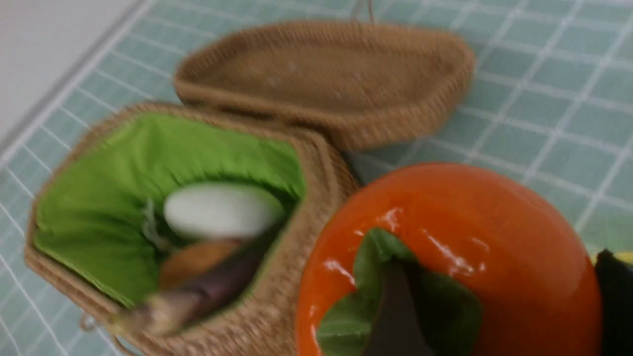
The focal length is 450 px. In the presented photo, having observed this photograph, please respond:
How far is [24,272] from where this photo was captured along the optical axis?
0.553m

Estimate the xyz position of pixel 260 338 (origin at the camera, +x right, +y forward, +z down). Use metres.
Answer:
(-0.035, 0.236, 0.080)

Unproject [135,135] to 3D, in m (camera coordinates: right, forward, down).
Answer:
(-0.157, 0.370, -0.041)

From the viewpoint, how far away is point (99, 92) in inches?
27.55

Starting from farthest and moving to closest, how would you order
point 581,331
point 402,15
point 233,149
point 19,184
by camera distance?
point 19,184 > point 402,15 > point 233,149 > point 581,331

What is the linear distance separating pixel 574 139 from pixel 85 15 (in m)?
0.806

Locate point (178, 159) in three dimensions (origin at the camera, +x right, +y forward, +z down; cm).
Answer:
(-13.1, 39.8, -2.4)

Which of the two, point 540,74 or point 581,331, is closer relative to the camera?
point 581,331

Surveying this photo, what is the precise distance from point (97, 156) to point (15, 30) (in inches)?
21.97

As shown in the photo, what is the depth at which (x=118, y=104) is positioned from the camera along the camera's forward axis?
0.656 metres

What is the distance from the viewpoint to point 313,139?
0.970 ft

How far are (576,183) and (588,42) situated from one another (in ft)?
0.448

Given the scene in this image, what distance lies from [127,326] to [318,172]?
13.3cm

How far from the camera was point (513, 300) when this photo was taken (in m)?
0.089

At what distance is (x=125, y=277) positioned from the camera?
1.085 feet

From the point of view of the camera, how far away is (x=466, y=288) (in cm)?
9.1

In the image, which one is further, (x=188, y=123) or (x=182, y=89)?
(x=182, y=89)

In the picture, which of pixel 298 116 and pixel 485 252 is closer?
pixel 485 252

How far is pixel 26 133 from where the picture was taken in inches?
28.97

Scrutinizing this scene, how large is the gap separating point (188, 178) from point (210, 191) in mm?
47

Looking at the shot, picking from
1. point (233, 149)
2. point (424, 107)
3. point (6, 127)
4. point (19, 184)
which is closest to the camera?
point (424, 107)

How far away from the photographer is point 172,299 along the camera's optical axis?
23.6 centimetres

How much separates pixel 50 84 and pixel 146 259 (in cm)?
56.6
